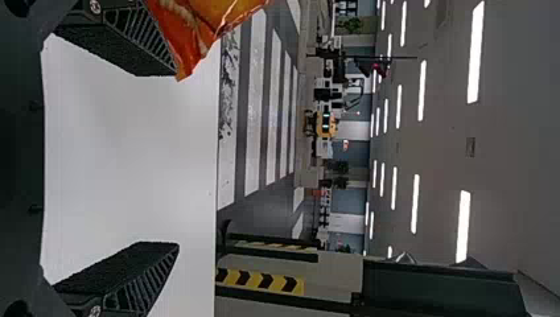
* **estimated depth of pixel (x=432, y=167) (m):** 5.1
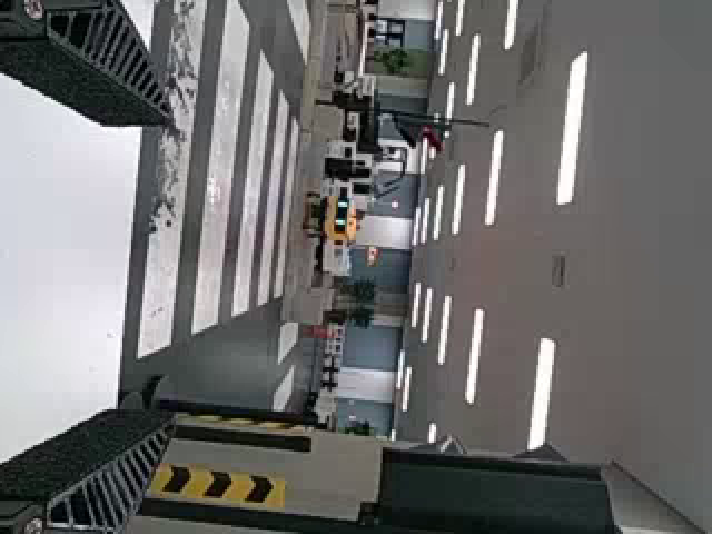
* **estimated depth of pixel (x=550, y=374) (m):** 4.0
